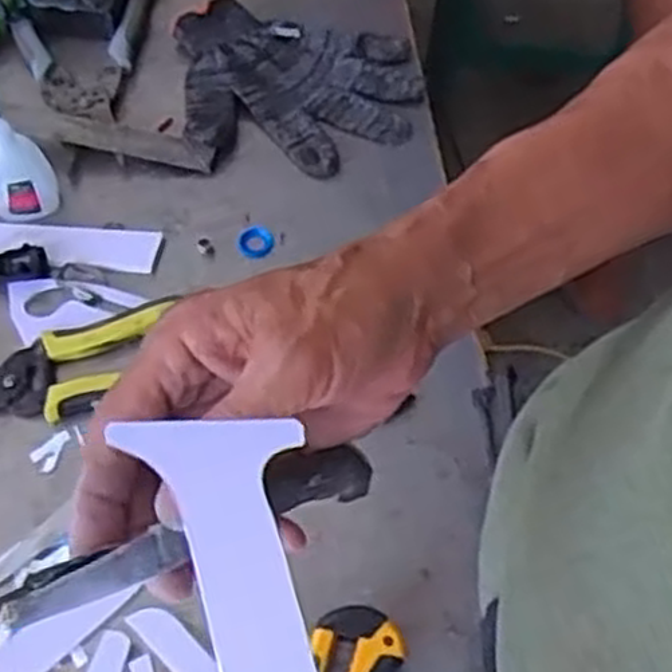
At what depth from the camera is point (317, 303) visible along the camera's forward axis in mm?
321

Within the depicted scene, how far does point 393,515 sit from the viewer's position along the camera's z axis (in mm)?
538

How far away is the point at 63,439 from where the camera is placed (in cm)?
55.6

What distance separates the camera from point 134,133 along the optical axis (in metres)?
0.668

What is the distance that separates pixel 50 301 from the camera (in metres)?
0.606

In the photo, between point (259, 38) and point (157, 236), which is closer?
point (157, 236)

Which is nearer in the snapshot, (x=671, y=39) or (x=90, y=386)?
(x=671, y=39)

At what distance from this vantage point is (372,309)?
32.6 cm

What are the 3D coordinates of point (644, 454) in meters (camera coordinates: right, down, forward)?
(0.091, 0.034, 0.303)

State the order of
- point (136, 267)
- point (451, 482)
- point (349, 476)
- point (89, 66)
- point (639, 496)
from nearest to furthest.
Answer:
point (639, 496) < point (349, 476) < point (451, 482) < point (136, 267) < point (89, 66)

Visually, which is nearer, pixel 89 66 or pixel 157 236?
pixel 157 236

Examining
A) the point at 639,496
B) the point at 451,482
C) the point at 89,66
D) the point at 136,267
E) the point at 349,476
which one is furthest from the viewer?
the point at 89,66

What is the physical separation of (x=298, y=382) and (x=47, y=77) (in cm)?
49.0

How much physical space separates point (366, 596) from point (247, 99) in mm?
356

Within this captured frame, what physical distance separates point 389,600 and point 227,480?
0.264 metres

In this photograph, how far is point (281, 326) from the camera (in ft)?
1.033

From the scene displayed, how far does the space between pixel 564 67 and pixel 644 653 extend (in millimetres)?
1388

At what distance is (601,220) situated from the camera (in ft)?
1.246

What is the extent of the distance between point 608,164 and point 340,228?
0.282m

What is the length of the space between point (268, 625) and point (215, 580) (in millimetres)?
19

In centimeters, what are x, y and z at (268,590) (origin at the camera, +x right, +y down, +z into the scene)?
(-1.9, 6.9, 27.2)

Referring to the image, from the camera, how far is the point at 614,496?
12.14 inches

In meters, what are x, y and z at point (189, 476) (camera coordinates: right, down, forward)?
(-0.040, 0.038, 0.265)
